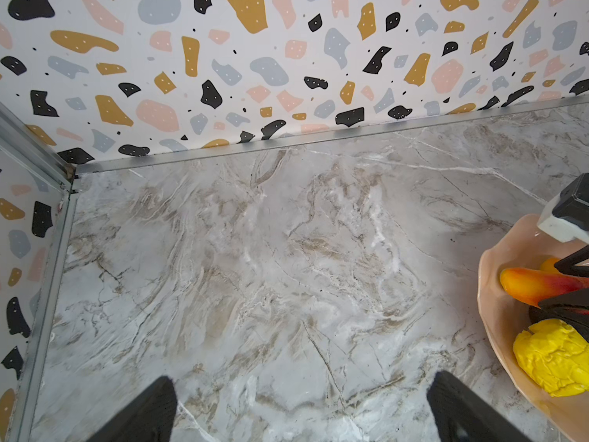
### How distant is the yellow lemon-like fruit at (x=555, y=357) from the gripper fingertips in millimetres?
319

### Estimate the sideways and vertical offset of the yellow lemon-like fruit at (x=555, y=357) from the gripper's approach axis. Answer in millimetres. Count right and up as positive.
261, -133

